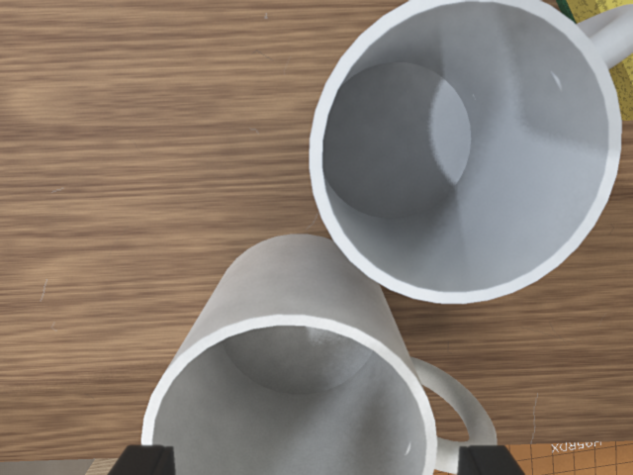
line length the mug at (304, 376) to the point at (616, 43): 18.7 centimeters
depth at the mug at (304, 376): 23.7 centimeters
camera depth of the point at (342, 464): 18.3 centimeters
